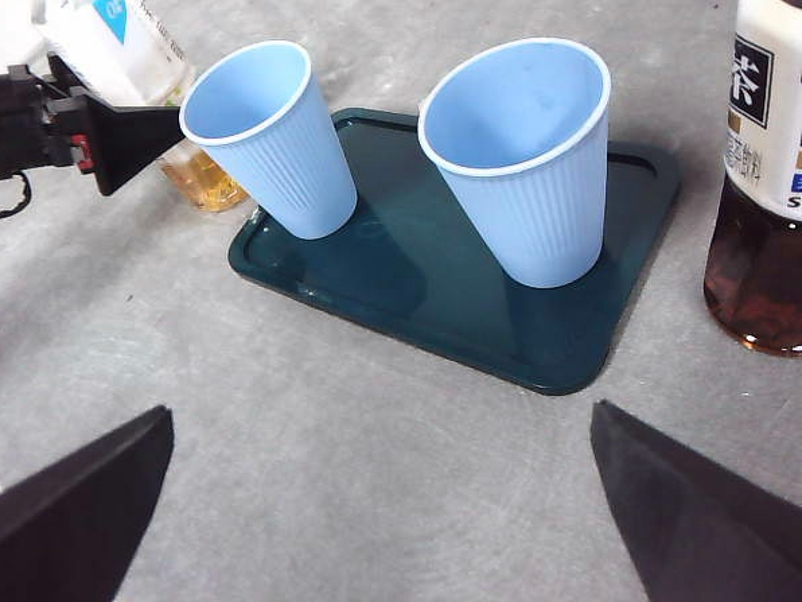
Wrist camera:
Should the gripper translate right or left in the image frame to increase separation from the tray @ column 408, row 271?
Left
Measured directly from the gripper's fingertips, is the bottle @ column 752, row 282 at most 0.1 m away?
Nope
The tray @ column 408, row 271 is fixed. To meet it, should the bottle @ column 752, row 282 go farther from the camera or closer to the camera? Reply with one of those two words.
Farther
